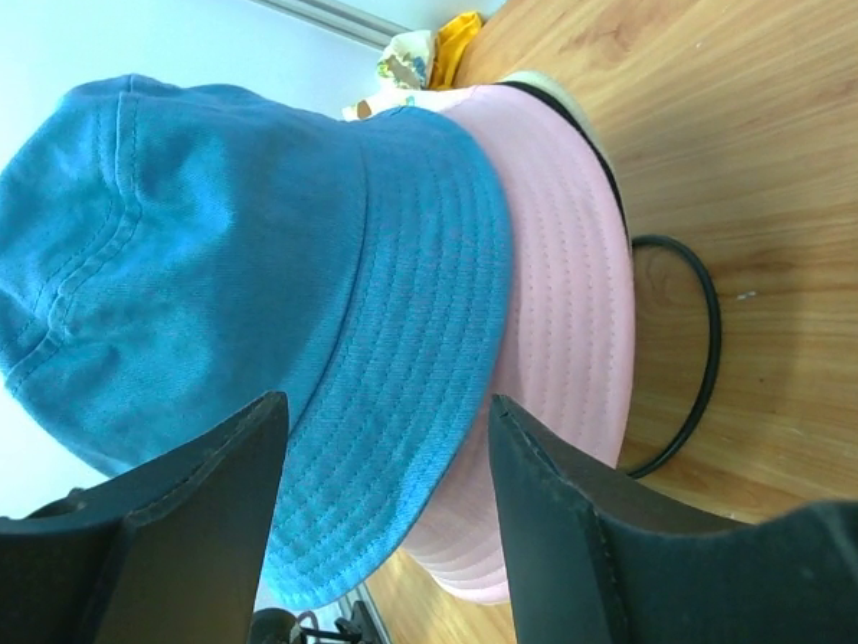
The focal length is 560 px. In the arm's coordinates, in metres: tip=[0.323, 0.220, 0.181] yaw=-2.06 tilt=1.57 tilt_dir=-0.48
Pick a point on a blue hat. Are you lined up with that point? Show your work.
Blue hat: pixel (186, 252)
Where the gripper would land if it went straight down: (833, 506)
Error right in the image ≈ -0.012 m
Error up in the image ≈ 0.047 m
Image right, in the arm's axes = (cos(yaw), sin(yaw)) = (cos(-2.06), sin(-2.06)) = (-0.470, -0.883)
Image up, in the arm's axes = (-sin(yaw), cos(yaw)) = (0.883, -0.470)
Move = error right × image right + error up × image up = -0.012 × (-0.470, -0.883) + 0.047 × (0.883, -0.470) = (0.047, -0.011) m
Goal = tip + move = (0.323, 0.220) + (0.047, -0.011) = (0.370, 0.209) m
Distance to move = √(0.047² + (-0.011)²) = 0.048 m
Lined up (within 0.02 m)? 0.048 ≥ 0.02, so no
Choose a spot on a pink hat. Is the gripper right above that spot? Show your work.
Pink hat: pixel (563, 366)
Where the gripper would land if it went straight down: (833, 506)
Error right in the image ≈ 0.003 m
Error up in the image ≈ 0.029 m
Image right, in the arm's axes = (cos(yaw), sin(yaw)) = (cos(-2.06), sin(-2.06)) = (-0.470, -0.883)
Image up, in the arm's axes = (-sin(yaw), cos(yaw)) = (0.883, -0.470)
Move = error right × image right + error up × image up = 0.003 × (-0.470, -0.883) + 0.029 × (0.883, -0.470) = (0.024, -0.016) m
Goal = tip + move = (0.323, 0.220) + (0.024, -0.016) = (0.347, 0.204) m
Distance to move = √(0.024² + (-0.016)²) = 0.029 m
Lined up (within 0.02 m)? 0.029 ≥ 0.02, so no
